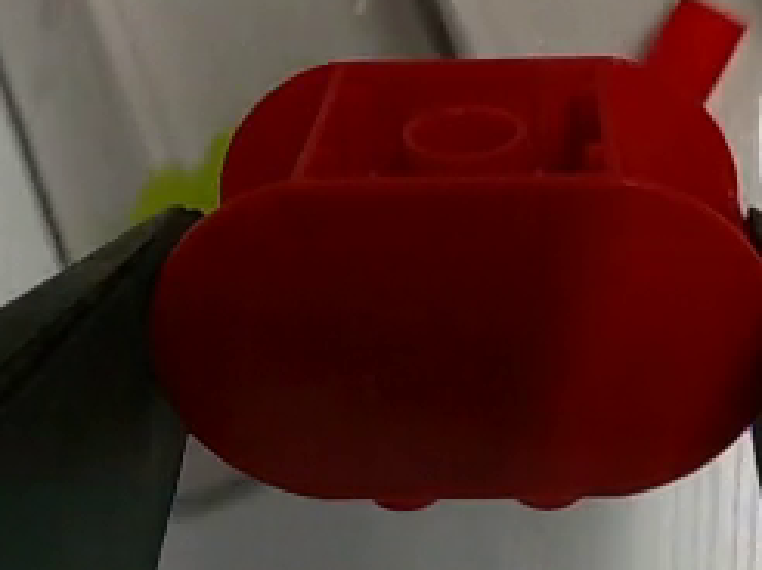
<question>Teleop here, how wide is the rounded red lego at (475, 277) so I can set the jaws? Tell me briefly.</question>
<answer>5.9 cm wide.</answer>
